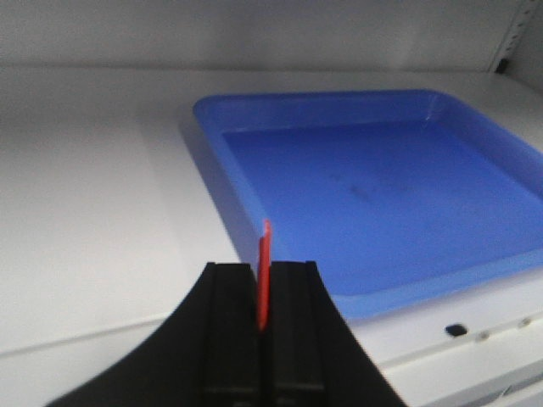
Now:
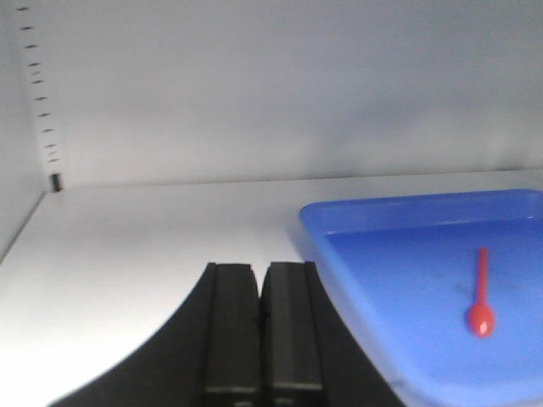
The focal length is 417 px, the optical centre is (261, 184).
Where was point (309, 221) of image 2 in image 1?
[204, 118]
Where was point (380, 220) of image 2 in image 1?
[282, 119]
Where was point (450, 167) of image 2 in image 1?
[357, 64]
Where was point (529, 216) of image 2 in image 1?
[426, 118]
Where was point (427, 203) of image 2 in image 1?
[331, 102]
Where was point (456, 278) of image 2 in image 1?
[352, 180]
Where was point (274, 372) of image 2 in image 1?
on the gripper
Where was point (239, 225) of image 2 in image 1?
[120, 121]
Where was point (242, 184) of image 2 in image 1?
[127, 71]
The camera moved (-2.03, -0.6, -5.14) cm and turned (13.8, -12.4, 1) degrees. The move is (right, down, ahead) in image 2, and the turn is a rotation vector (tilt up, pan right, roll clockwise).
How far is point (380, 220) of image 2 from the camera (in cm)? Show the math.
Match in image 1: (282, 119)
Lens distortion: small
Corrected for the turn = (282, 119) rotated by (-13.8, 12.4, -1) degrees = (374, 219)
Parallax in x = 374 − 380 = -6 px, too small to triangulate
Estimated depth ≈ 46.9 cm
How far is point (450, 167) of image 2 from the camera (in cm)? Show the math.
Match in image 1: (357, 64)
Lens distortion: small
Corrected for the turn = (357, 64) rotated by (-13.8, 12.4, -1) degrees = (451, 160)
Parallax in y = 160 − 167 = -7 px, too small to triangulate
Estimated depth ≈ 65.9 cm
